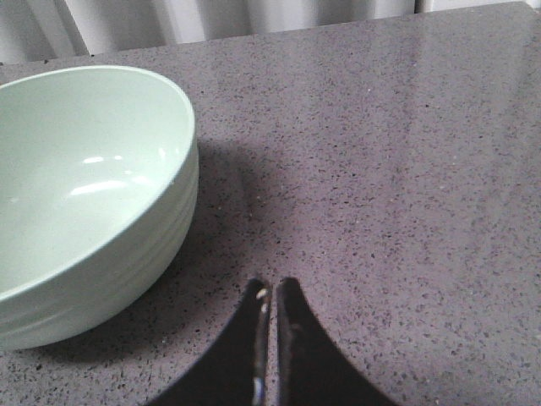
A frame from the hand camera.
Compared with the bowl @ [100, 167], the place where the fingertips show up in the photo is lower.
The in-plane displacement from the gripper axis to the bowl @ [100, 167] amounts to 132 mm left and 23 mm down.
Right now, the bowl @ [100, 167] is 252 mm from the gripper tips.
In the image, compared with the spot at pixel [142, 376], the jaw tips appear higher.
